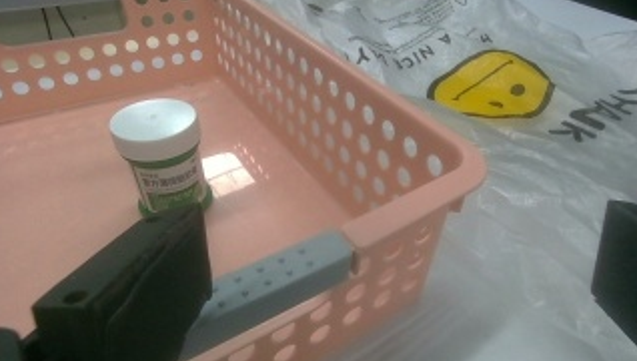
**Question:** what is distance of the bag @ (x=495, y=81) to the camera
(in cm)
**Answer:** 36.1 cm

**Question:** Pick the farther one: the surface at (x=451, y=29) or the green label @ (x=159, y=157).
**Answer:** The surface at (x=451, y=29)

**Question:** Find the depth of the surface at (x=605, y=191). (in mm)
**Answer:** 264 mm

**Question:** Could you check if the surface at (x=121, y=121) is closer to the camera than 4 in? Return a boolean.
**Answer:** False

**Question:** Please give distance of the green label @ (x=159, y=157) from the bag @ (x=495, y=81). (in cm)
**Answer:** 27.9 cm

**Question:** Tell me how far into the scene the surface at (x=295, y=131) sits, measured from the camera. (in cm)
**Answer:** 27.5 cm

